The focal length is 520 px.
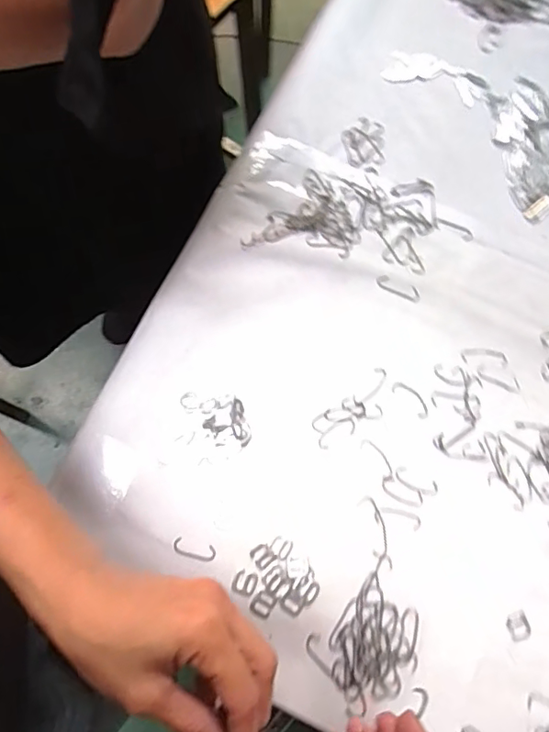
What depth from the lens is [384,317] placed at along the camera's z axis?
49.2 centimetres

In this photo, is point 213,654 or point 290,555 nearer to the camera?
point 213,654

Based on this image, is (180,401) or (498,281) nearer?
(180,401)

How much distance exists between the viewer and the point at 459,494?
44.8cm

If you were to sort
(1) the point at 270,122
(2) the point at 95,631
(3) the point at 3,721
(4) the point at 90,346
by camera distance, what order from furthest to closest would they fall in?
(4) the point at 90,346 → (1) the point at 270,122 → (3) the point at 3,721 → (2) the point at 95,631

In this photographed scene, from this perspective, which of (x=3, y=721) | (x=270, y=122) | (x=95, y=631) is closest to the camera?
(x=95, y=631)

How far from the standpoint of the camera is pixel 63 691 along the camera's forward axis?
43.1 cm

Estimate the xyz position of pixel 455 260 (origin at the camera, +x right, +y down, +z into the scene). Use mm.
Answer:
(177, -103, 511)

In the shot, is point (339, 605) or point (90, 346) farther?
point (90, 346)

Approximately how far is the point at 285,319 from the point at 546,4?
513 mm

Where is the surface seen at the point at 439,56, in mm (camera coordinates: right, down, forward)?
(184, -346, 583)

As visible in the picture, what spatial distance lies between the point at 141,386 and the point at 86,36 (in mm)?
271

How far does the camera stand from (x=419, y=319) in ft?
1.623

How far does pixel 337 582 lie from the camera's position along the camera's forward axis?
16.76 inches

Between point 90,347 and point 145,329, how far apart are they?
2.733 feet

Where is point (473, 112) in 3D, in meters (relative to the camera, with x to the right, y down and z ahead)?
(0.215, -0.275, 0.566)

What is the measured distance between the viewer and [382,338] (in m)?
0.484

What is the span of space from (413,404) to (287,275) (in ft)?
0.548

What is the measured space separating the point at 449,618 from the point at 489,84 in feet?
1.785

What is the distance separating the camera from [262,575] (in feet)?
1.400

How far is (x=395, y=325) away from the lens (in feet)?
1.611

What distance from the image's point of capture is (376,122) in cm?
55.5

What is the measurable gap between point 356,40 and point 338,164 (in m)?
0.155
